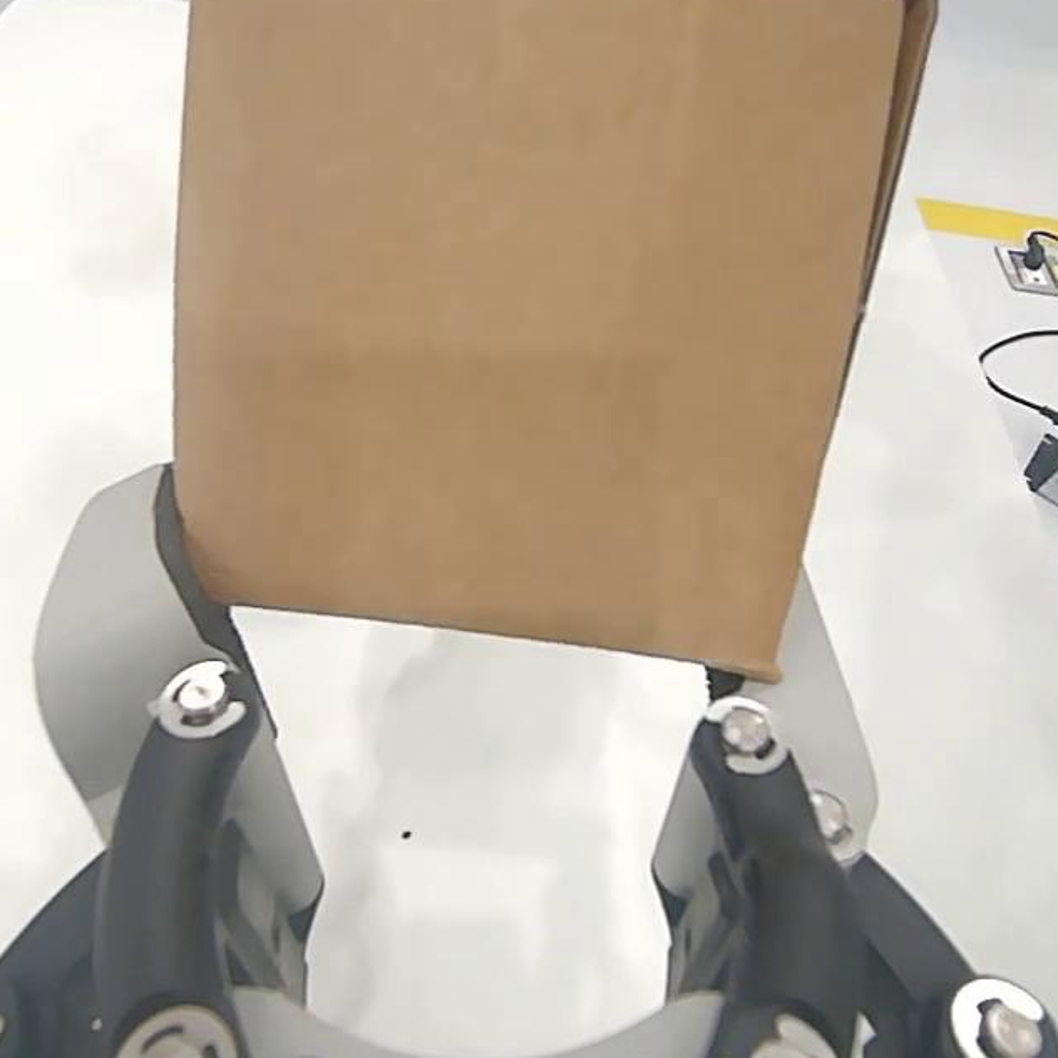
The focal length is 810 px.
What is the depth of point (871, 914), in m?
0.082
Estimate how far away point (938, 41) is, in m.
1.914
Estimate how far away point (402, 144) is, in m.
0.090
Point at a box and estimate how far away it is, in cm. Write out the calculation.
Position in the image: (534, 208)
Endpoints: (183, 157), (876, 251)
Size in the image = √((876 - 183)² + (251 - 157)²) = 699 px
Real size ≈ 8.1 cm
Distance = focal length × real size / size in the image = 810 × 8.1 / 699 = 9.4 cm
